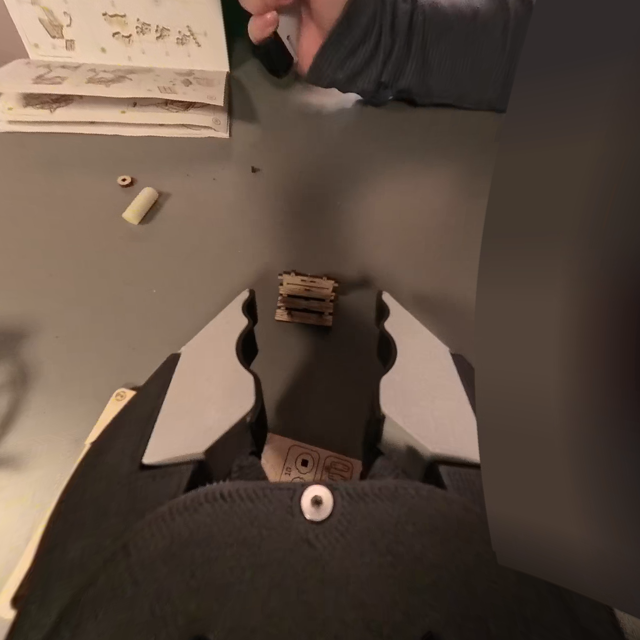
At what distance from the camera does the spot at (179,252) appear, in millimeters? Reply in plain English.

Measured from the camera, the spot at (179,252) is 178 millimeters away.

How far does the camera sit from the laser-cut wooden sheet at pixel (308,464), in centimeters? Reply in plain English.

Looking through the camera, the laser-cut wooden sheet at pixel (308,464) is about 13.8 centimeters away.

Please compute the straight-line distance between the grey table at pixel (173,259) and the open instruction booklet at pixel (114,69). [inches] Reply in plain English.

The distance from the grey table at pixel (173,259) to the open instruction booklet at pixel (114,69) is 7.3 inches.

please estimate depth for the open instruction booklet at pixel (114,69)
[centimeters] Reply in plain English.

The camera is separated from the open instruction booklet at pixel (114,69) by 21.9 centimeters.

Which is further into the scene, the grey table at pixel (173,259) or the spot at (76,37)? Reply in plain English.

Checking the grey table at pixel (173,259) against the spot at (76,37), the farther from the camera turns out to be the spot at (76,37).

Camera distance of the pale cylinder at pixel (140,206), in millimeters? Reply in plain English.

The range from the camera to the pale cylinder at pixel (140,206) is 179 millimeters.

